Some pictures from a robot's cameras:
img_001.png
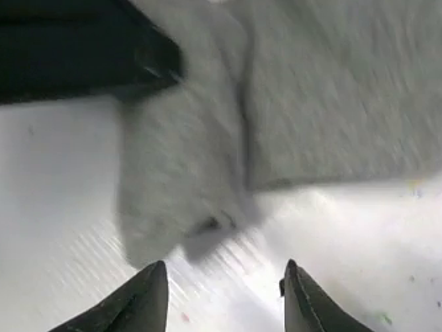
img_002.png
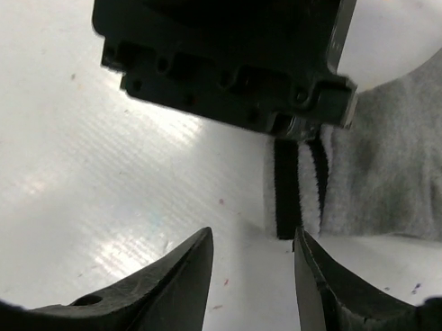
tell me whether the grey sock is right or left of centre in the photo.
right

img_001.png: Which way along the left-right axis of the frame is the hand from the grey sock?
left

